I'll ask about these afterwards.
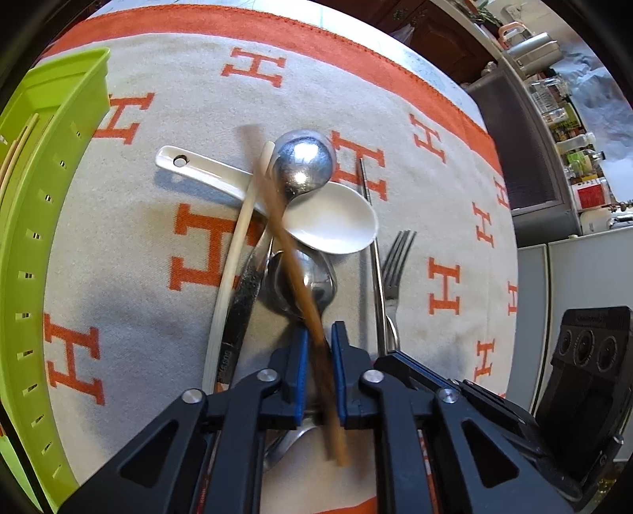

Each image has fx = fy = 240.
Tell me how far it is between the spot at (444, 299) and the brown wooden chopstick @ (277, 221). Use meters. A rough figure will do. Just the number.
0.15
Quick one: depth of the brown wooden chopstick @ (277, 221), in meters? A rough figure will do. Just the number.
0.12
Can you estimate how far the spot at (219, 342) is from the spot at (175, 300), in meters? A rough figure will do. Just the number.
0.03
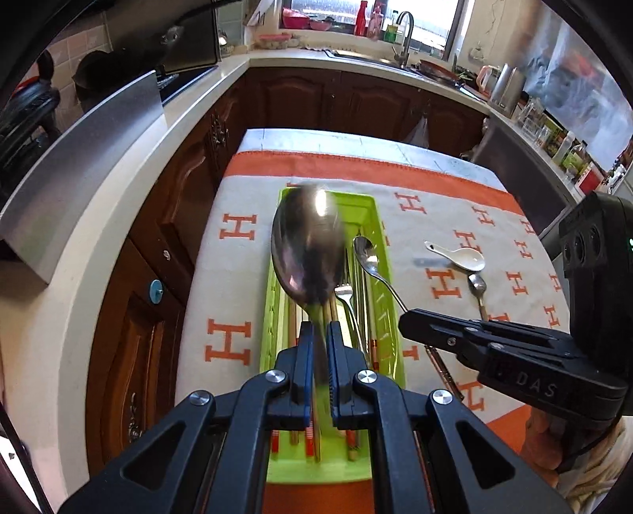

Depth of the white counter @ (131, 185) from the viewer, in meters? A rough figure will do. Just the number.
0.20
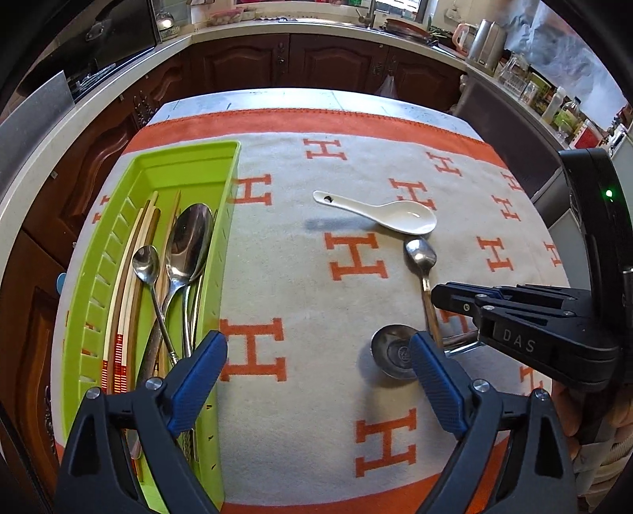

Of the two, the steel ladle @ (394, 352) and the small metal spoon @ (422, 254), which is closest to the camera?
steel ladle
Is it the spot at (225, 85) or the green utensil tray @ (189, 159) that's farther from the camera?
spot at (225, 85)
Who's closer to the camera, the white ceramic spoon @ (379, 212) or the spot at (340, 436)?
spot at (340, 436)
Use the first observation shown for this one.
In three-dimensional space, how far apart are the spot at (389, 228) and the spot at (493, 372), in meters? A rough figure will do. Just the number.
0.23
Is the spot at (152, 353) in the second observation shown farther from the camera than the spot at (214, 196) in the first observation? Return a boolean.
true
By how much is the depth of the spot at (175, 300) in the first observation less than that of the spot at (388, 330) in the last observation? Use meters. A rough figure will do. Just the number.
0.05
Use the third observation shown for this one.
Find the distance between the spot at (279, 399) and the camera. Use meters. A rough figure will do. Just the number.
0.14
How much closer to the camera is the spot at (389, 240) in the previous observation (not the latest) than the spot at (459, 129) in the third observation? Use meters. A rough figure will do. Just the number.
0.07
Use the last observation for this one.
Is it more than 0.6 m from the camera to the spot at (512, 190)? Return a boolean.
false
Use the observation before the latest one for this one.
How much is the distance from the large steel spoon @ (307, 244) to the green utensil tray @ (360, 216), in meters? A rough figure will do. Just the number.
0.23
